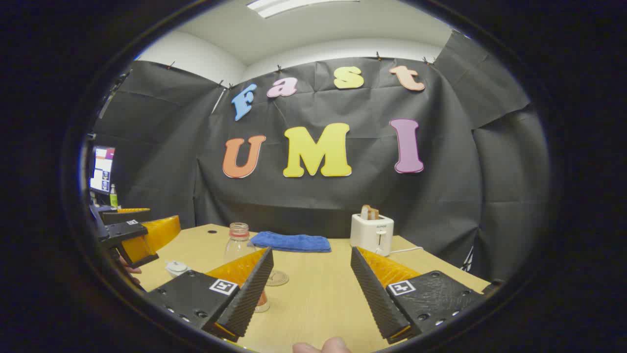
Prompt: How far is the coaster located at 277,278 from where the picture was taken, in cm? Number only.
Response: 37

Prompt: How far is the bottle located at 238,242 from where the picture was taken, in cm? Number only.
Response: 19

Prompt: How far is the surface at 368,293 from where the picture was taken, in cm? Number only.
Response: 9

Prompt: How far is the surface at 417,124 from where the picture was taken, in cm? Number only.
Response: 55

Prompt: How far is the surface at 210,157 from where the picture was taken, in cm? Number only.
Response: 99

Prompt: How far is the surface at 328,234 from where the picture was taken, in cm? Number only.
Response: 73

